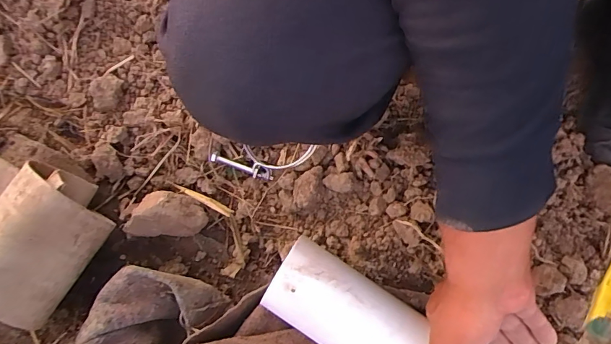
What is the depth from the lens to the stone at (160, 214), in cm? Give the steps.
Opposite edges: (124, 223), (207, 223)
Real span across the view: about 8.9 cm
Span in pixels = 207 - 124 = 83 px
Focal length: about 440 px
Distance = focal length * real span / span in pixels = 440 * 8.9 / 83 = 47.2 cm
